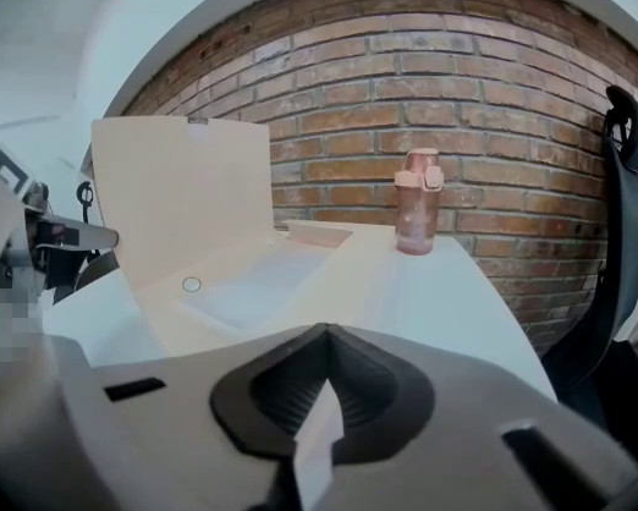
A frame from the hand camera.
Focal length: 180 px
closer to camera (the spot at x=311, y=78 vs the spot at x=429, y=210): the spot at x=429, y=210
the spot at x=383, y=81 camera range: 271 millimeters
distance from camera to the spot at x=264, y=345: 84 millimeters
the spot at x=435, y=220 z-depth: 281 millimeters
